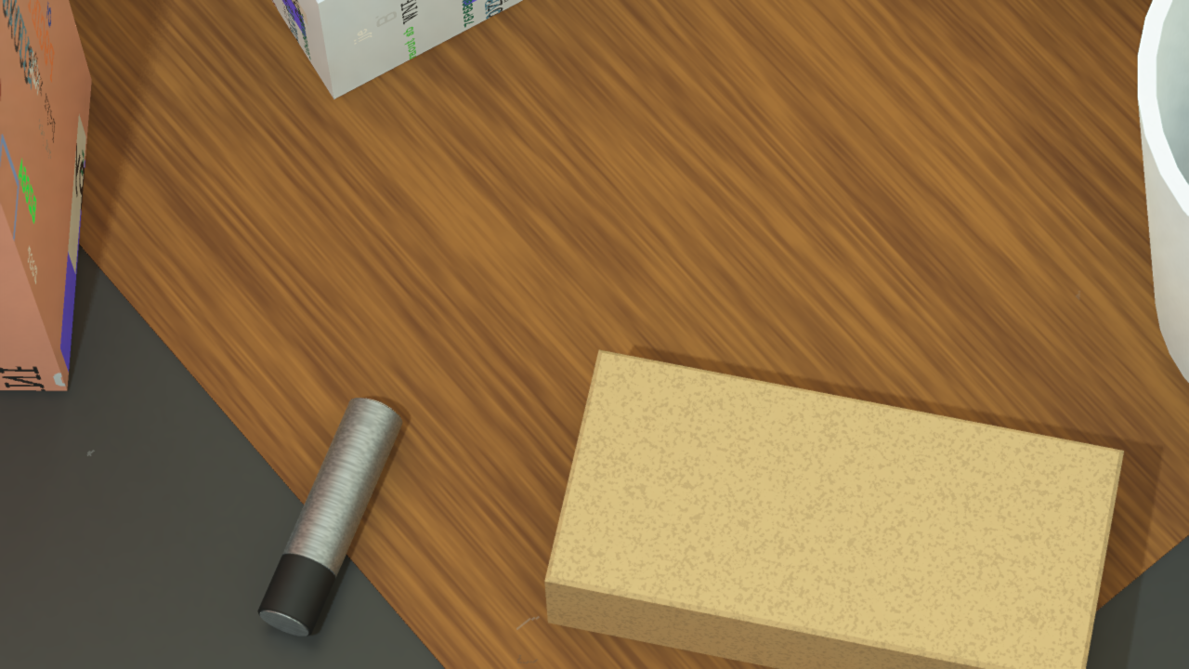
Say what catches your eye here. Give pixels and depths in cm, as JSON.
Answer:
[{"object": "box", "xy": [825, 528], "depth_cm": 70.2}]

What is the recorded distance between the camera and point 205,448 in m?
0.736

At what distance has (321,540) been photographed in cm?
71.7

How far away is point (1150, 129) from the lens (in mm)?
662

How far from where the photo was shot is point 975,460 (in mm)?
707

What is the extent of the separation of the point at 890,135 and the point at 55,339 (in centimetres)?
16.2

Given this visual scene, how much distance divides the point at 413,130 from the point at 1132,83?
5.39 inches

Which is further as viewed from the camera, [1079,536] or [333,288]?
[333,288]

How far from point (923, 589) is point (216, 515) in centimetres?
13.1

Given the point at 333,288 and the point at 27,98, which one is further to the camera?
the point at 333,288

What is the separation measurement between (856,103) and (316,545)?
13.6cm

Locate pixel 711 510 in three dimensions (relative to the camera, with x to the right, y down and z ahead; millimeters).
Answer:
(20, 31, 704)

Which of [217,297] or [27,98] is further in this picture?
[217,297]

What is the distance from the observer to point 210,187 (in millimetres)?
757

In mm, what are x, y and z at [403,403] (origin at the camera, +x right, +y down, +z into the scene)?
(-35, 13, 738)

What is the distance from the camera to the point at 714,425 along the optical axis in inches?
27.97

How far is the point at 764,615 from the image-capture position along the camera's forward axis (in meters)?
0.696

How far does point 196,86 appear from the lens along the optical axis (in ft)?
2.510
